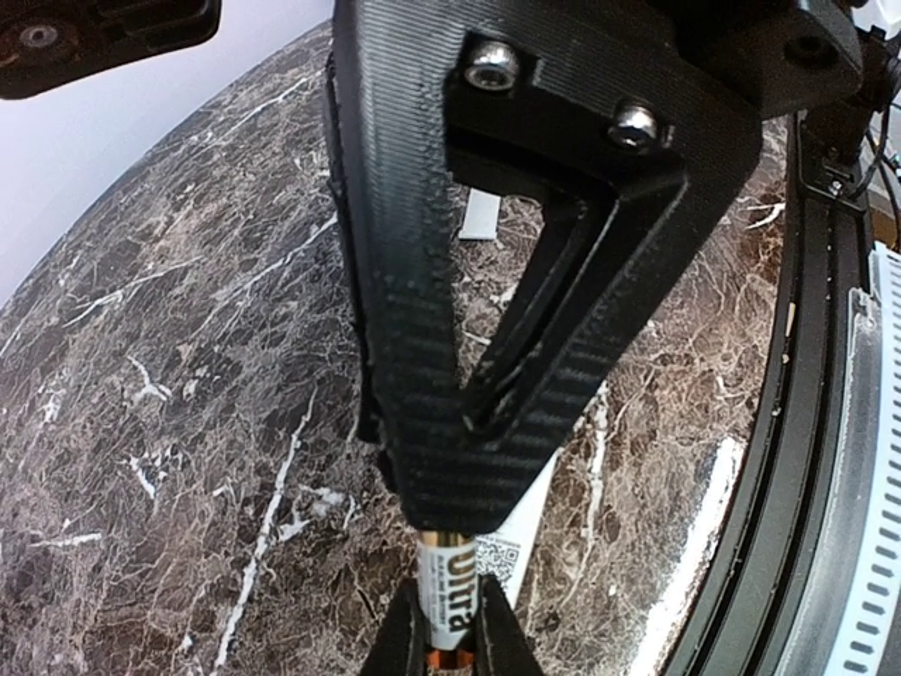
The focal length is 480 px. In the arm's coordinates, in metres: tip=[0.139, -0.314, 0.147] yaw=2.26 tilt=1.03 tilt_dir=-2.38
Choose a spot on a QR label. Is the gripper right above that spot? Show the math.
QR label: pixel (496, 555)
Spot straight below the gripper: (450, 595)
Offset right in the picture ≈ 0.007 m
Offset up in the picture ≈ 0.027 m
Picture right, in the arm's axes = (cos(yaw), sin(yaw)) = (cos(2.26), sin(2.26)) = (-0.636, 0.772)
Picture up, in the arm's axes = (-sin(yaw), cos(yaw)) = (-0.772, -0.636)
Move = offset right * picture right + offset up * picture up = 0.007 * (-0.636, 0.772) + 0.027 * (-0.772, -0.636) = (-0.025, -0.012) m
Goal = tip + move = (0.139, -0.314) + (-0.025, -0.012) = (0.114, -0.326) m
Length of the move = sqrt((-0.025)^2 + (-0.012)^2) = 0.028 m
Lined up (within 0.02 m)? 0.028 >= 0.02, so no
